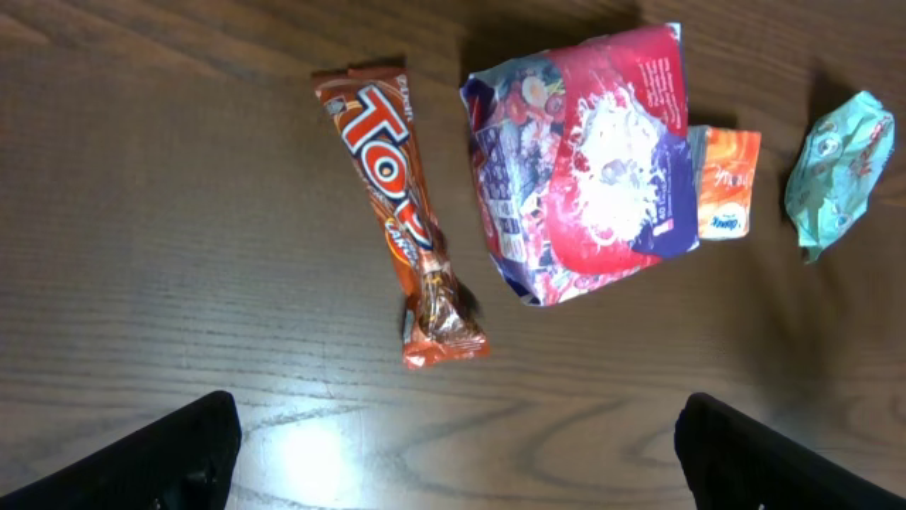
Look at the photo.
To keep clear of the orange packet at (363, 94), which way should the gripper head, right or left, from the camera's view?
right

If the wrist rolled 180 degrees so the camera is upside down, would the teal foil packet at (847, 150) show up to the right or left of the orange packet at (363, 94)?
left

